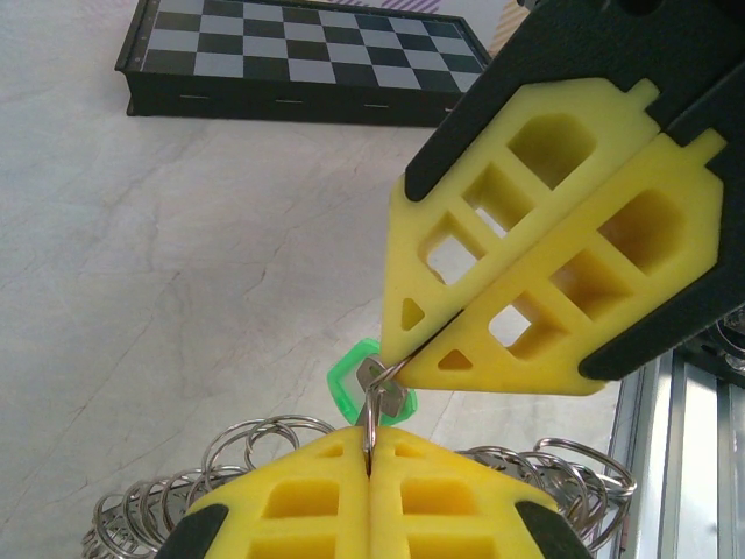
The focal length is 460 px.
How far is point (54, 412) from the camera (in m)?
0.23
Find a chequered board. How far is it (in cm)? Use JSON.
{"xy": [200, 37], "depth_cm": 41.6}
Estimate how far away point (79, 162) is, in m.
0.34
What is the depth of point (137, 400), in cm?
23.8
